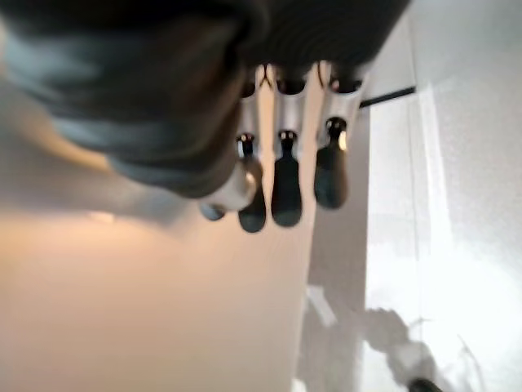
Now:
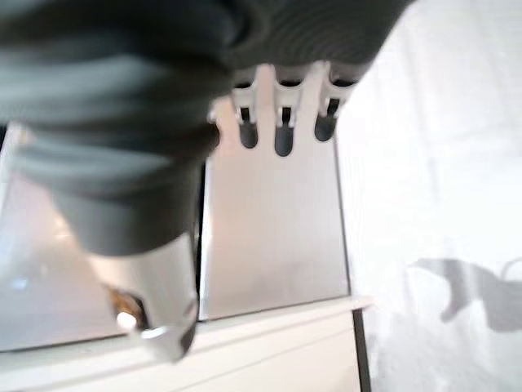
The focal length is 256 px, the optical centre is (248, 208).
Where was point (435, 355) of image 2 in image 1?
out of view
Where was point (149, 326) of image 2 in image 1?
on the gripper
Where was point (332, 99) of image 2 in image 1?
on the gripper
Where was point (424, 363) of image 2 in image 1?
out of view
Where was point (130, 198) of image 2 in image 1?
on the gripper
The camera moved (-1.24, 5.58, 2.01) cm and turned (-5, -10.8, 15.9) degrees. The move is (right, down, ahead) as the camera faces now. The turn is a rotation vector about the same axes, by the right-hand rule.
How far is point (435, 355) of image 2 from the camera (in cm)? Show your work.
In image 1: out of view, so can't triangulate
Depth by eye ≈ 69.7 cm
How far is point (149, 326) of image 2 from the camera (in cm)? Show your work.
In image 1: it moves with the camera, so can't triangulate
Depth by eye ≈ 9.8 cm
